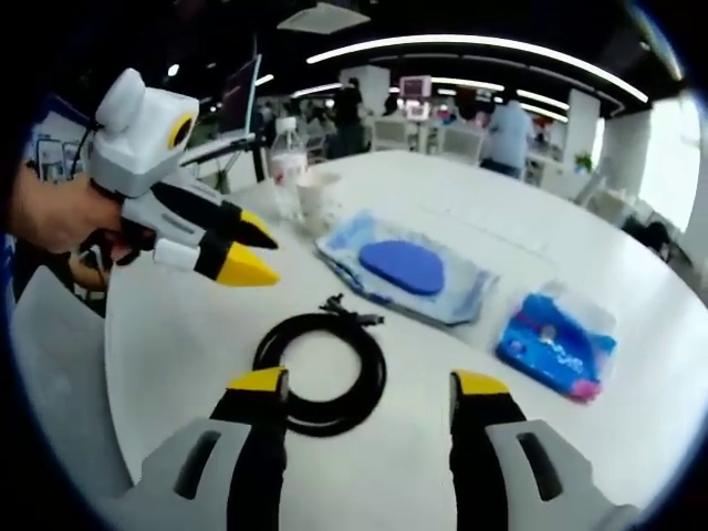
From the camera's viewpoint, is the spot at (407, 176) closer in than the tissue pack @ (559, 345)?

No.

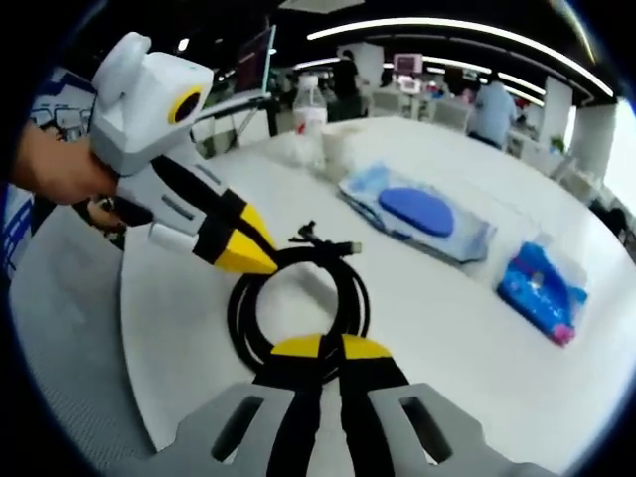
From the camera's viewpoint, is the spot at (360, 232) closer in than the spot at (186, 302)?

No.

